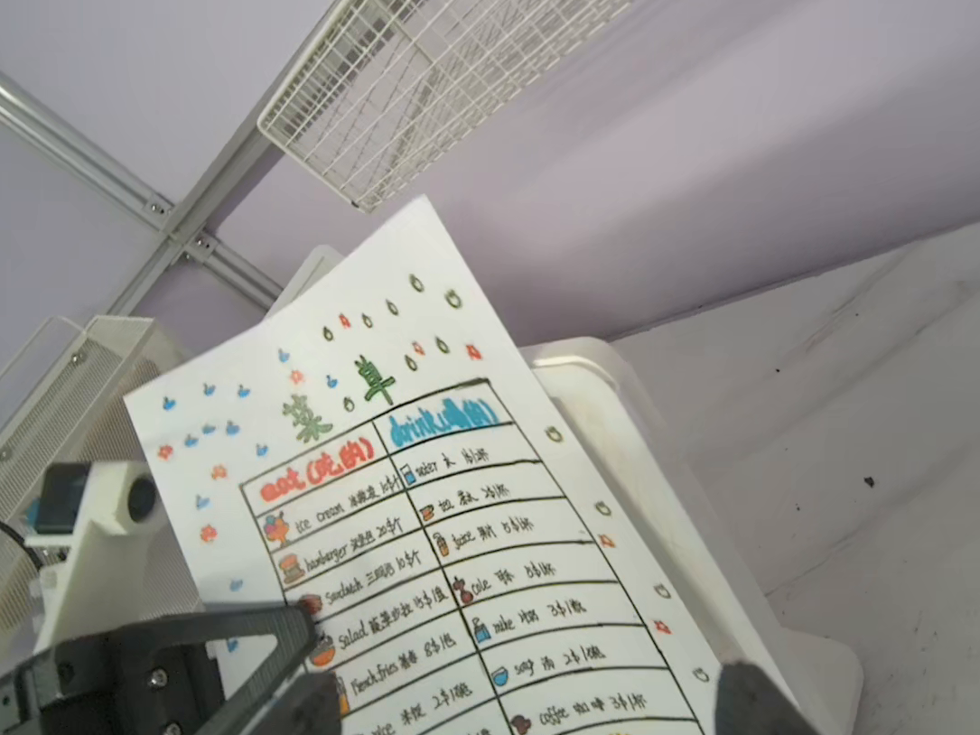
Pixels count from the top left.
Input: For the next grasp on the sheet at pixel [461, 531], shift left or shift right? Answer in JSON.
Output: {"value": "left"}
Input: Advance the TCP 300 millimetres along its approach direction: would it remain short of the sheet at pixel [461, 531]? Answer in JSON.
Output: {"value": false}
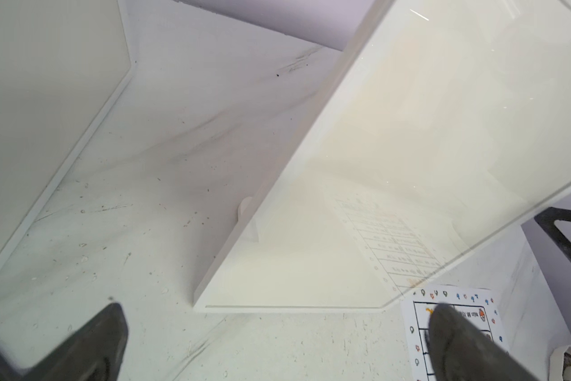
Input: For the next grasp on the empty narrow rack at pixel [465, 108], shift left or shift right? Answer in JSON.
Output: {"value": "right"}
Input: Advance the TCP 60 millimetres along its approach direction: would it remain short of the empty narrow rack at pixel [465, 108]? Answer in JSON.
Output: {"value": true}
